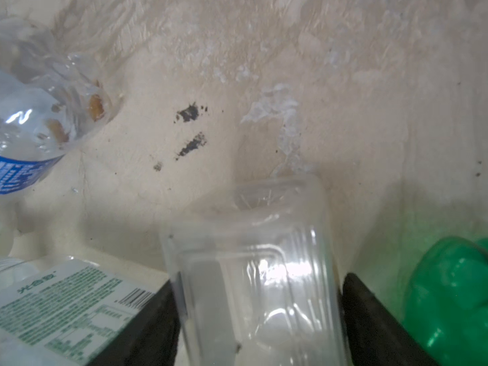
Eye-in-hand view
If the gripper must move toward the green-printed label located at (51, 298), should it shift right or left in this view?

Left.

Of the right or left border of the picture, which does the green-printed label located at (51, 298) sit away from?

Right.

